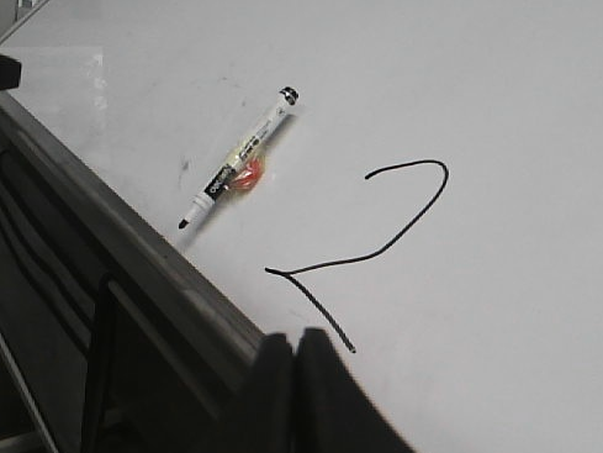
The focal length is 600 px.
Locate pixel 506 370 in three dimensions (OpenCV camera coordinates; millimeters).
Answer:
(100, 70, 298)

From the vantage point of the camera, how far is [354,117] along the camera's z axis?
1.466ft

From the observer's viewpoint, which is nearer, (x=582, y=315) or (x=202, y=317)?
(x=582, y=315)

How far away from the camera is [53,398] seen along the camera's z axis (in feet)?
2.619

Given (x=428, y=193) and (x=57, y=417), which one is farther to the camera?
(x=57, y=417)

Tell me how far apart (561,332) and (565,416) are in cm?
4.0

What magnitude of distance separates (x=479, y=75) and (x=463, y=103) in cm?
2.5

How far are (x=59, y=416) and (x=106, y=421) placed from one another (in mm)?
157

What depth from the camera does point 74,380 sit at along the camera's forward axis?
28.23 inches

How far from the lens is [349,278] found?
0.369 m

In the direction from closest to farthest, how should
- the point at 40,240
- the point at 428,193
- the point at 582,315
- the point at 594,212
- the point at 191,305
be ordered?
the point at 582,315
the point at 594,212
the point at 428,193
the point at 191,305
the point at 40,240

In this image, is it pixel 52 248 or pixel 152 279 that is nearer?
pixel 152 279

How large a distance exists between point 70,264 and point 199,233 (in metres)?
0.283

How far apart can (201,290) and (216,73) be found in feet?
0.791

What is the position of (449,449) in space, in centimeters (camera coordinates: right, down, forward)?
(7.0, 10.5, 29.0)

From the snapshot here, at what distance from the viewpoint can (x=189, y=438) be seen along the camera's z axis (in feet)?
1.671

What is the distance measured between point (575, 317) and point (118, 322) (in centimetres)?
44.3

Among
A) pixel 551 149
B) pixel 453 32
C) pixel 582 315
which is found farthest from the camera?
pixel 453 32

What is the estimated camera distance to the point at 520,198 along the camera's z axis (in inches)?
13.62

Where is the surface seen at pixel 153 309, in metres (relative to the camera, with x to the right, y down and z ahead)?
(-0.120, 0.067, 0.493)

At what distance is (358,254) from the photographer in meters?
0.376

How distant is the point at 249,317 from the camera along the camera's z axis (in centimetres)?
38.7

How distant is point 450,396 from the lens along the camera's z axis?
30.3 cm
